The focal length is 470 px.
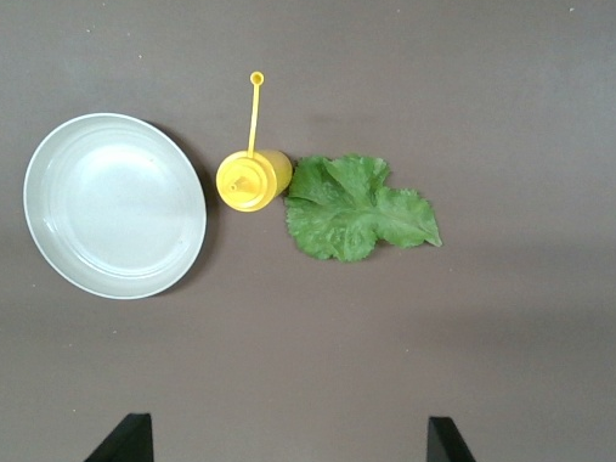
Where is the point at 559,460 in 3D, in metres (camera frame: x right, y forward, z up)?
(0.301, 0.534, -0.274)

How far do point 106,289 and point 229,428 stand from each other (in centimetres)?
22.2

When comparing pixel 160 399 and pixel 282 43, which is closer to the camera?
pixel 282 43

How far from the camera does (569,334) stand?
507 millimetres

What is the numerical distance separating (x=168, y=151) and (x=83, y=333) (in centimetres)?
24.9

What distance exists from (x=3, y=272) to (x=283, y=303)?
333 millimetres

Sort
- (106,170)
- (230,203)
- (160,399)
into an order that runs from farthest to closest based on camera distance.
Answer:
(160,399), (106,170), (230,203)

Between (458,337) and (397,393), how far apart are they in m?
0.097

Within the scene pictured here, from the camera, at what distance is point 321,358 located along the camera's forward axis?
54.0 centimetres

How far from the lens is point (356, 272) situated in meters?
0.519

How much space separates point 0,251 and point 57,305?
89 mm

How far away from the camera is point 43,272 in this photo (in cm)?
55.4

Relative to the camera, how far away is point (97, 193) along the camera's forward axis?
1.716 feet

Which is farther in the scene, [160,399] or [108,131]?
[160,399]

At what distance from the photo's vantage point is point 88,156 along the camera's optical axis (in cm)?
51.4

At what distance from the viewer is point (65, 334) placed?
0.566m

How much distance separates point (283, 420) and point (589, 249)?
398 mm

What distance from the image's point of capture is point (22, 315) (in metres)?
0.567

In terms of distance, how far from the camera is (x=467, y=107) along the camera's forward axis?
478 millimetres

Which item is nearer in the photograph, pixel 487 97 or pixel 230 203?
pixel 230 203

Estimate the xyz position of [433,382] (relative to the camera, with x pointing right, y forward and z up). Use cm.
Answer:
(14.5, 53.2, -17.6)

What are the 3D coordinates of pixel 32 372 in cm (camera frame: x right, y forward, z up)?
(-34.0, 58.0, -17.5)

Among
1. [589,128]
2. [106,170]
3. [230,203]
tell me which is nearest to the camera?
[230,203]
